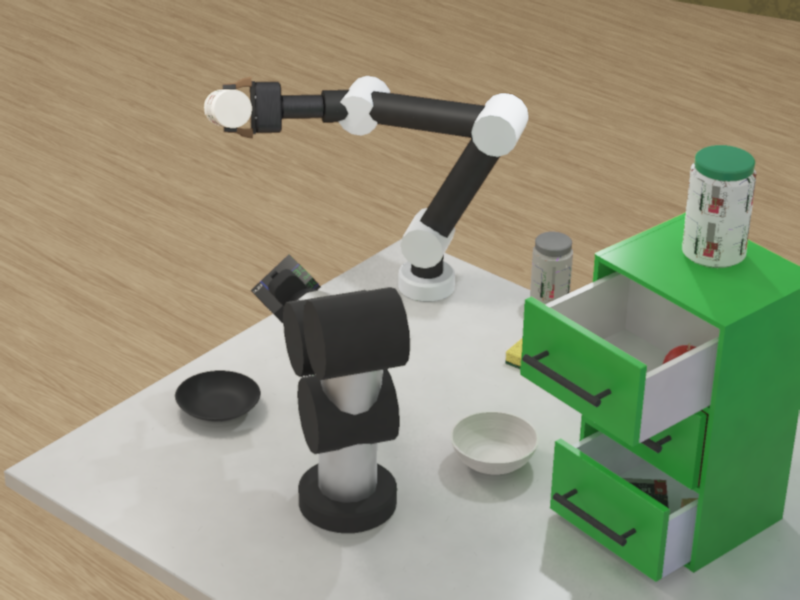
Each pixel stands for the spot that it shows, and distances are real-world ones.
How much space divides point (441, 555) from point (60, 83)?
3390mm

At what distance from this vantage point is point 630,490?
257.8cm

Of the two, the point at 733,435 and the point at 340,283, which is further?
the point at 340,283

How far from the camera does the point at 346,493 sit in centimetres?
268.8

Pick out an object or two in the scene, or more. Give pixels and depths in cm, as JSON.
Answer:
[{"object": "jar", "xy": [719, 206], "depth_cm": 248.7}]

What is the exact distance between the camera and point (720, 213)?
249.2cm

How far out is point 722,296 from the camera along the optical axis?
248.3cm

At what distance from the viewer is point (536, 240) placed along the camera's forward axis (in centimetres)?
312.0

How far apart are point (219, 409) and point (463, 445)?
383mm

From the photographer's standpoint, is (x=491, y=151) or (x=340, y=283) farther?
(x=340, y=283)

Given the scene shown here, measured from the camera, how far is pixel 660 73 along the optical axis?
19.191ft

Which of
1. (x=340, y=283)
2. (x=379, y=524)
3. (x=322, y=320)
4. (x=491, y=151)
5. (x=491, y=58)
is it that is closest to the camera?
(x=322, y=320)

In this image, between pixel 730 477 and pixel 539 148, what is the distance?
290.4 centimetres

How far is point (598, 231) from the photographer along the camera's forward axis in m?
5.024

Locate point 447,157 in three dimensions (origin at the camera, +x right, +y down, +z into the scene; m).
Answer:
(0.133, -0.398, 5.360)

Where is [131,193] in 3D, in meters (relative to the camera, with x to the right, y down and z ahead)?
(-0.720, -0.286, 5.152)

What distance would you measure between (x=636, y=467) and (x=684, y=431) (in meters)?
0.296

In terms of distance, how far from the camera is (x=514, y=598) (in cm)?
258.3
